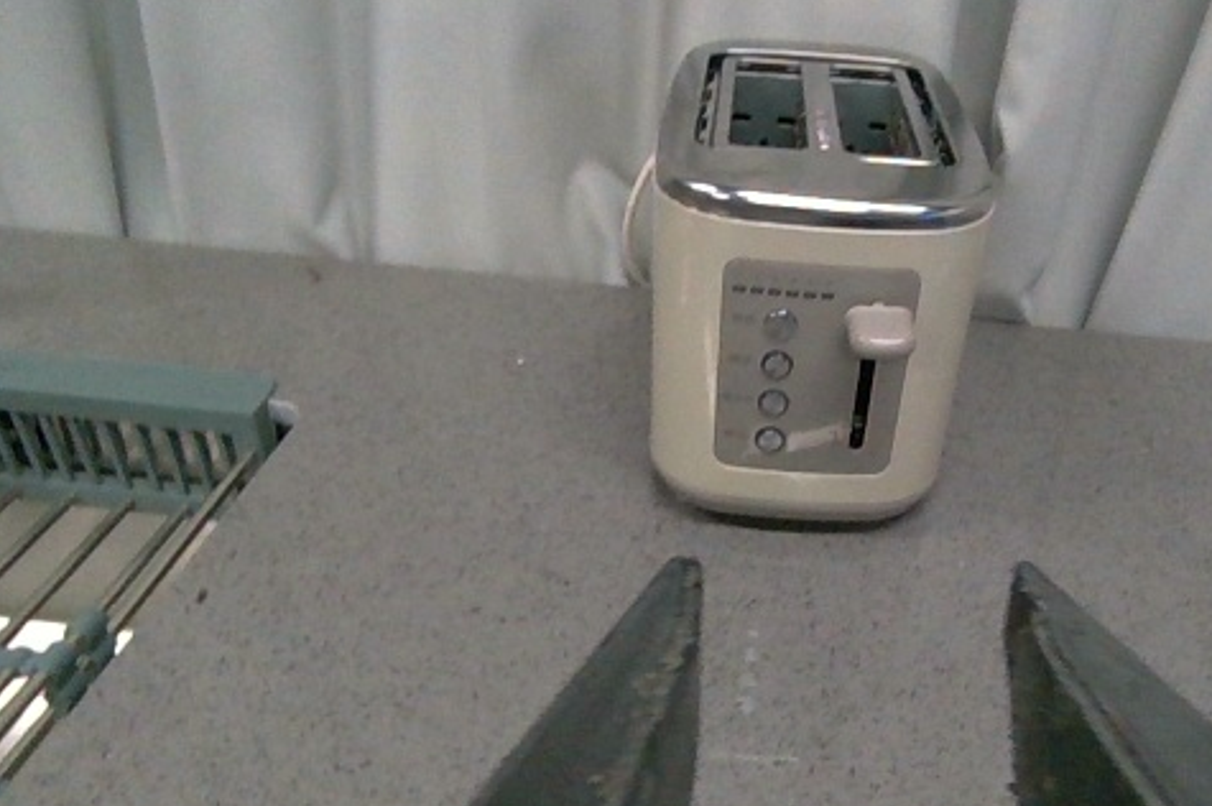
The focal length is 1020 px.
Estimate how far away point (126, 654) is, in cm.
43.1
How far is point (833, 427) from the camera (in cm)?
47.4
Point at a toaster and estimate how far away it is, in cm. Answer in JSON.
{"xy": [789, 200], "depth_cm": 41.3}
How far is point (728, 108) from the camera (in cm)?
50.5
